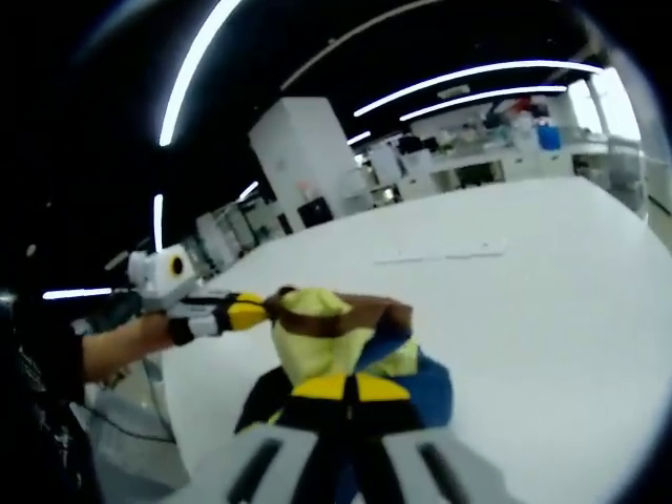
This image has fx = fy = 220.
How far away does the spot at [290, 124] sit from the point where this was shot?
93.8 inches
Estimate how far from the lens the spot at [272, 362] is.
13.5 inches
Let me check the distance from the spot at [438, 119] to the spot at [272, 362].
264.8 inches
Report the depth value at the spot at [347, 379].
4.2 inches
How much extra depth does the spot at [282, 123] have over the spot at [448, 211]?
69.7 inches
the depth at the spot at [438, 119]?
182.9 inches
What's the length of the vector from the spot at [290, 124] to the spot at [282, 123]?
5.6 inches
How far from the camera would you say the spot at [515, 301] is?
9.1 inches
